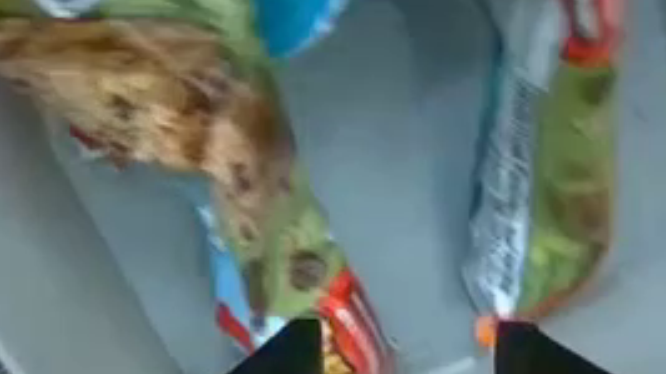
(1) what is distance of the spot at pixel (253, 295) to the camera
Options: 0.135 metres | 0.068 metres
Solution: 0.135 metres
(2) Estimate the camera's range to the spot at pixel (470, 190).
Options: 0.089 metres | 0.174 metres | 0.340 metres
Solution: 0.174 metres
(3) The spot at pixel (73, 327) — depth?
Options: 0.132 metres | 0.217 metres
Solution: 0.132 metres
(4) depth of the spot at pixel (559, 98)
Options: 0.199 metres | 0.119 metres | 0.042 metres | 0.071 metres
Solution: 0.119 metres
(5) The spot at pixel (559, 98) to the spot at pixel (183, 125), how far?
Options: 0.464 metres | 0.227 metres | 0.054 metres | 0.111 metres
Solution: 0.054 metres
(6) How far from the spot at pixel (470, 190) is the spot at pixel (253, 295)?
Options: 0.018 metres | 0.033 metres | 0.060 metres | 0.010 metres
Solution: 0.060 metres
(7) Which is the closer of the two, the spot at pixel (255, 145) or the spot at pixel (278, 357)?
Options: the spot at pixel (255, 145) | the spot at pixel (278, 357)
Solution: the spot at pixel (278, 357)
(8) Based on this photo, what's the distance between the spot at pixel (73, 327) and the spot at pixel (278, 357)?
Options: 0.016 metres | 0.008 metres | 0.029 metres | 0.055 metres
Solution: 0.055 metres
